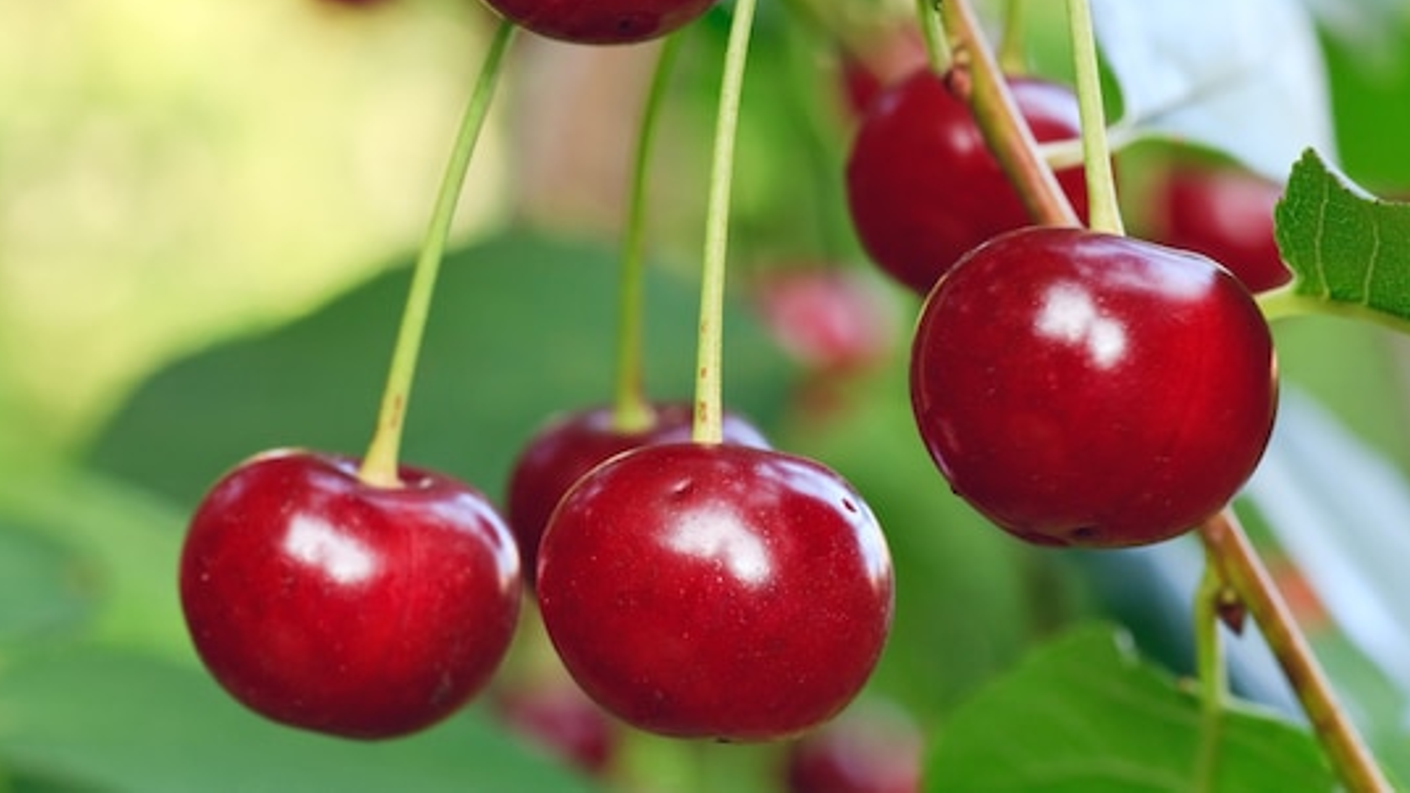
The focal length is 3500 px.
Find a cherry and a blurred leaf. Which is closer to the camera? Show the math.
Cherry: at (1093, 387), depth ≈ 19.7 cm
Blurred leaf: at (463, 382), depth ≈ 35.2 cm
Comparison: 19.7 < 35.2
Closer to the camera: cherry
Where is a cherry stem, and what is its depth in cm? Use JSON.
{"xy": [723, 137], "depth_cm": 20.4}
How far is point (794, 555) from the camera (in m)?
0.200
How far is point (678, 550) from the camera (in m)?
0.200
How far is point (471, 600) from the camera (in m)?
0.218
